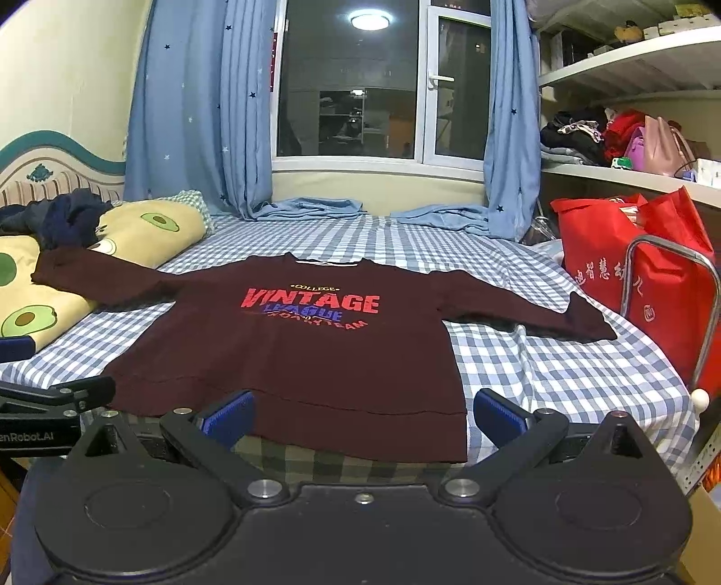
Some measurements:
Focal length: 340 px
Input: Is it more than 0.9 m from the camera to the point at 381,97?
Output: Yes
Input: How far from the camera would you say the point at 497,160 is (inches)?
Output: 54.2 in
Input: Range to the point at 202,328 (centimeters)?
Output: 51.6 cm
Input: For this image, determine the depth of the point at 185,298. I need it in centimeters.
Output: 63.1 cm
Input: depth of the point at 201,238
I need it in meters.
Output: 1.186 m
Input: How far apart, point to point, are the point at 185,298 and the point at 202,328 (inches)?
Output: 6.4 in
